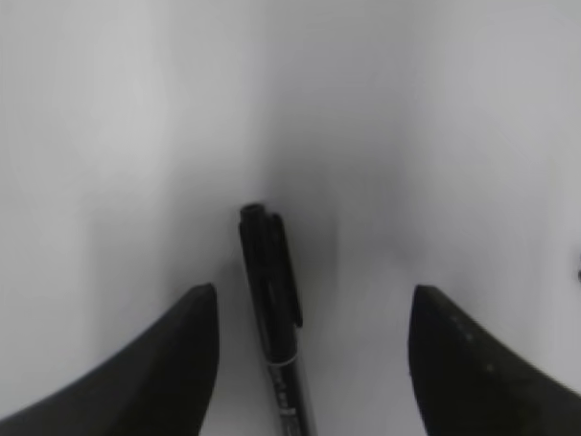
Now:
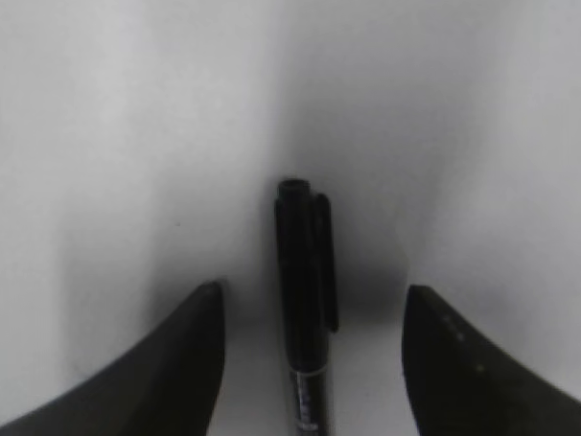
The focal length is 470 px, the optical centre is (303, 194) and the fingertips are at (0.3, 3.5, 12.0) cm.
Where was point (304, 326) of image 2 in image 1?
[272, 322]
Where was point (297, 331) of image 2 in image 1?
[267, 327]
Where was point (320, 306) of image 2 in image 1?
[284, 305]
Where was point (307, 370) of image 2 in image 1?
[278, 361]
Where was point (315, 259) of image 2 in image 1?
[276, 266]
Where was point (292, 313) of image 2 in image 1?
[262, 312]
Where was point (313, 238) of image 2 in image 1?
[271, 249]
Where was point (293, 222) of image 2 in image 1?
[254, 237]
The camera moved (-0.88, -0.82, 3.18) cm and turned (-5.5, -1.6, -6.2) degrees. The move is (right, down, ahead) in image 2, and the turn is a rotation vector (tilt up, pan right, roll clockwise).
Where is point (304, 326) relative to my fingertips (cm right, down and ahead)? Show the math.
Same point in image 1: (272, 322)
Lens distortion: small
With the camera's turn undone = (272, 322) rotated by (5.5, 1.6, 6.2) degrees = (275, 271)
Shift in y = 271 − 326 = -55 px
Pixels from centre = 271 − 194 = 77 px
Depth = (focal length × move down − pixels from centre × move ahead) ÷ shift = (470 × (-0.82) − 77 × 3.18) ÷ (-55) = (-385.4 − 244.86) ÷ (-55) = -630.26 ÷ (-55) = 11.5 cm
Right of the camera = (x − centre x) × depth ÷ focal length = (304 − 303) × 11.5 ÷ 470 = 0.0 cm
Down from the camera = (y − centre y) × depth ÷ focal length = (326 − 194) × 11.5 ÷ 470 = 3.2 cm
From the fingertips = (right, down, depth) − fingertips = (0.0, 3.2, 11.5) − (0.3, 3.5, 12.0) = (-0.3, -0.3, -0.5) cm
Between the fingers? yes
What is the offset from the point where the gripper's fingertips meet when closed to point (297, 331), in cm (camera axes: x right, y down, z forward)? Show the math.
Same point in image 1: (267, 327)
Lens distortion: small
With the camera's turn undone = (267, 327) rotated by (5.5, 1.6, 6.2) degrees = (269, 275)
Shift in y = 275 − 331 = -56 px
Pixels from centre = 275 − 194 = 81 px
Depth = (focal length × move down − pixels from centre × move ahead) ÷ shift = (470 × (-0.82) − 81 × 3.18) ÷ (-56) = (-385.4 − 257.58) ÷ (-56) = -642.98 ÷ (-56) = 11.5 cm
Right of the camera = (x − centre x) × depth ÷ focal length = (297 − 303) × 11.5 ÷ 470 = -0.1 cm
Down from the camera = (y − centre y) × depth ÷ focal length = (331 − 194) × 11.5 ÷ 470 = 3.4 cm
From the fingertips = (right, down, depth) − fingertips = (-0.1, 3.4, 11.5) − (0.3, 3.5, 12.0) = (-0.4, -0.1, -0.5) cm
Between the fingers? yes
